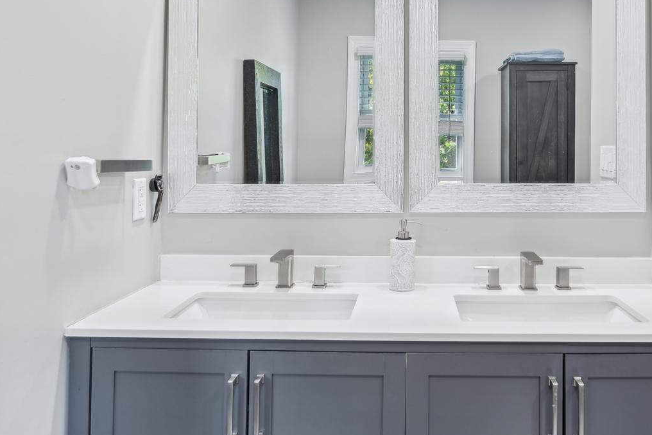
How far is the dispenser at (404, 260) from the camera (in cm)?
171.5
